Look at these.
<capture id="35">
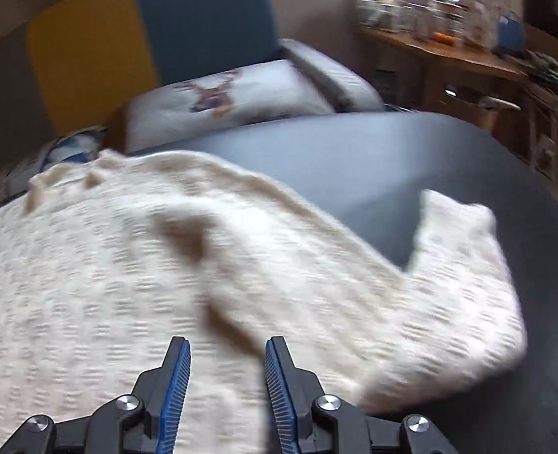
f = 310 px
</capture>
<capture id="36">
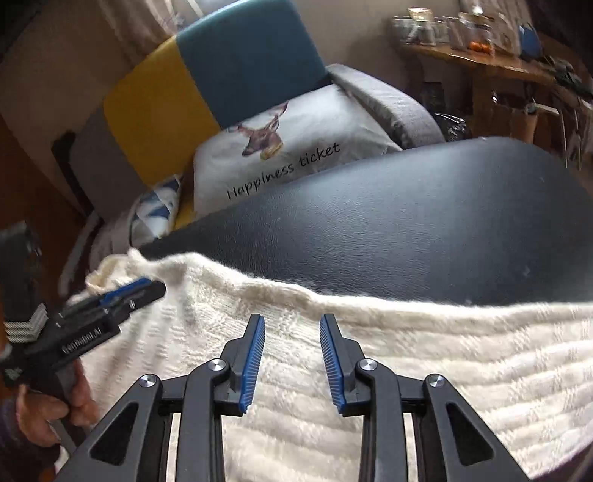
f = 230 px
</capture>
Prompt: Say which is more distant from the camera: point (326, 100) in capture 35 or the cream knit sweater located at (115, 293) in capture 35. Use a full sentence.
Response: Comparing point (326, 100) in capture 35 with the cream knit sweater located at (115, 293) in capture 35, the object at greater depth is point (326, 100) in capture 35.

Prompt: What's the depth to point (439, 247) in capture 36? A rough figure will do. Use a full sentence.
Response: The distance between the lens and point (439, 247) in capture 36 is 15 cm.

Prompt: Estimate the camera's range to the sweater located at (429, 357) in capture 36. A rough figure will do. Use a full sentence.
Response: The sweater located at (429, 357) in capture 36 lies at roughly 10 cm from the camera.

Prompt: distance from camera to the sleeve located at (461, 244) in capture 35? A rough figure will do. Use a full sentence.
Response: In camera coordinates, the sleeve located at (461, 244) in capture 35 has a depth of 22 cm.

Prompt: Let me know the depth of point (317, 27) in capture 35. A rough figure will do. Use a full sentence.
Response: From the lens, point (317, 27) in capture 35 is about 102 cm away.

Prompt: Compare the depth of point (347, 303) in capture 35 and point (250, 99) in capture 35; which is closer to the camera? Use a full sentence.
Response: Of point (347, 303) in capture 35 and point (250, 99) in capture 35, the lower depth value goes to point (347, 303) in capture 35.

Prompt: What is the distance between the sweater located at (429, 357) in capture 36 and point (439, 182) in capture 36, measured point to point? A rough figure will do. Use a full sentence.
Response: The segment joining the sweater located at (429, 357) in capture 36 and point (439, 182) in capture 36 has a length of 16 cm.

